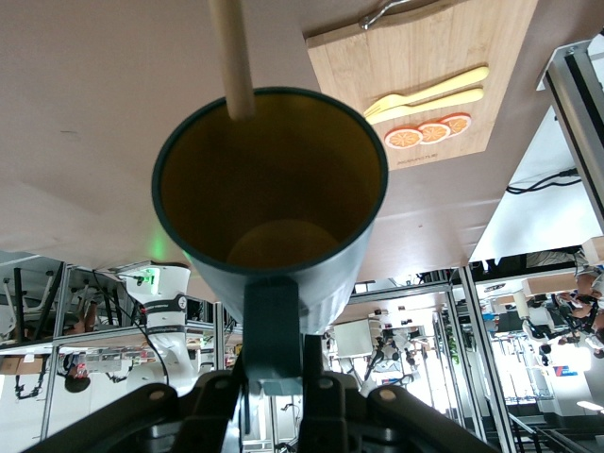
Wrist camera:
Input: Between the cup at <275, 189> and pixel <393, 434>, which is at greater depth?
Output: the cup at <275, 189>
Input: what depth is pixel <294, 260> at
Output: 19.4 cm
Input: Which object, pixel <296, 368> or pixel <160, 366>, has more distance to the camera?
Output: pixel <160, 366>
